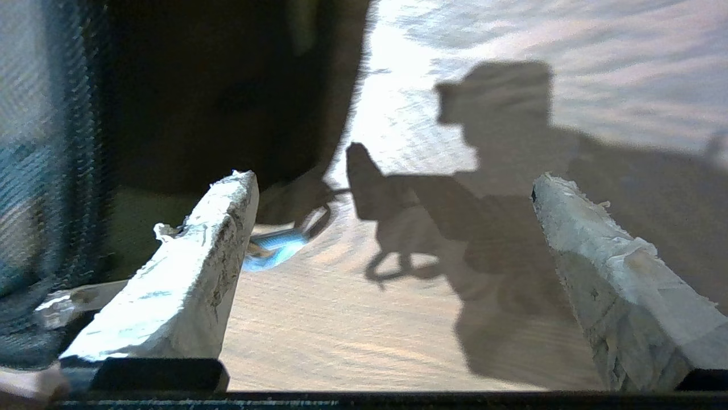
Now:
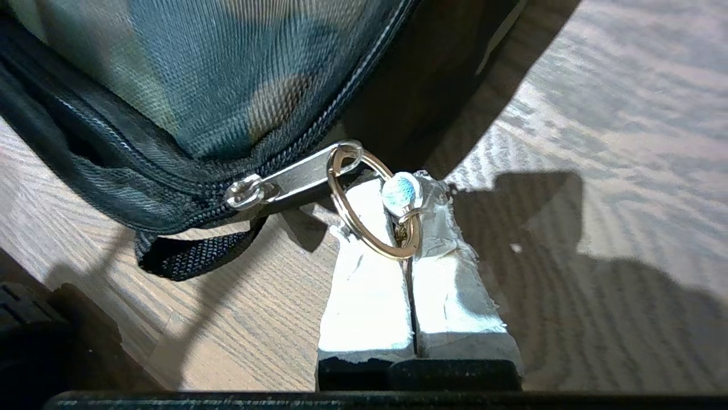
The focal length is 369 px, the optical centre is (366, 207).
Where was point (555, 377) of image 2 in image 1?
[514, 281]
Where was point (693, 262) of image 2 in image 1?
[587, 134]
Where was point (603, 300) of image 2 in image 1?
[527, 200]
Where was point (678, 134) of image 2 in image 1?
[533, 23]
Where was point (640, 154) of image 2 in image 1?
[508, 55]
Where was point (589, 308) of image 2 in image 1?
[518, 211]
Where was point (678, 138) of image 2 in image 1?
[535, 28]
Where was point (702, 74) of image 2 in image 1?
out of view
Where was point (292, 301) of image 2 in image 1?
[265, 314]
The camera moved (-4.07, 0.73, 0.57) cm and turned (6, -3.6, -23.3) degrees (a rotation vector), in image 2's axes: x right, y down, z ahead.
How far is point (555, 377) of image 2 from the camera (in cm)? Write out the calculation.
In image 1: (514, 281)
Lens distortion: small
With the camera's turn undone = (514, 281) rotated by (-6, 3.6, 23.3) degrees = (494, 385)
Disparity in x = 494 - 555 = -61 px
Pixels from centre = 494 - 366 = 128 px
Depth = (focal length · move right - pixels from centre · move ahead) / disparity = (369 · (-4.07) - 128 · 0.57) / (-61) = (-1501.83 - 72.96) / (-61) = -1574.79 / (-61) = 25.8 cm
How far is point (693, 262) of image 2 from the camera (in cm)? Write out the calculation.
In image 1: (587, 134)
Lens distortion: small
With the camera's turn undone = (587, 134) rotated by (-6, 3.6, 23.3) degrees = (622, 271)
Disparity in x = 622 - 693 = -71 px
Pixels from centre = 622 - 366 = 256 px
Depth = (focal length · move right - pixels from centre · move ahead) / disparity = (369 · (-4.07) - 256 · 0.57) / (-71) = (-1501.83 - 145.92) / (-71) = -1647.75 / (-71) = 23.2 cm
